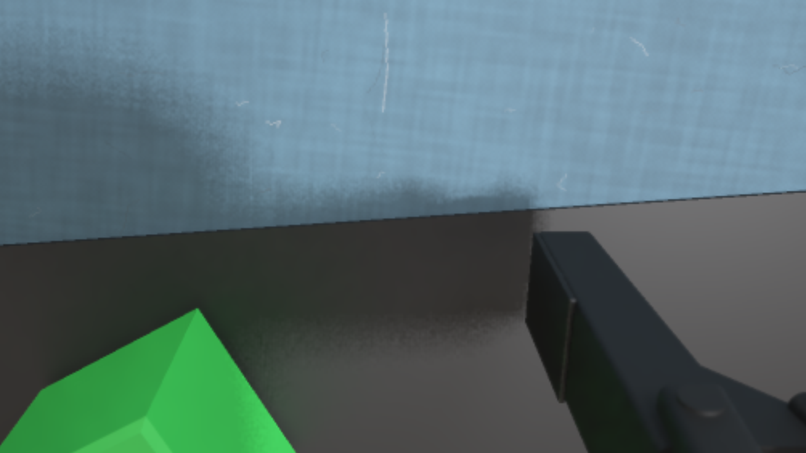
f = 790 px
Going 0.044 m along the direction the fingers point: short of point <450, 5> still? No
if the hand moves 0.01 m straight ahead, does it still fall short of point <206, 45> Yes
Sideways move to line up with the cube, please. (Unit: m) 0.008 m left.
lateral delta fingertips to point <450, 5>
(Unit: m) Looks like 0.040 m right.
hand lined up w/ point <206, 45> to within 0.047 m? Yes
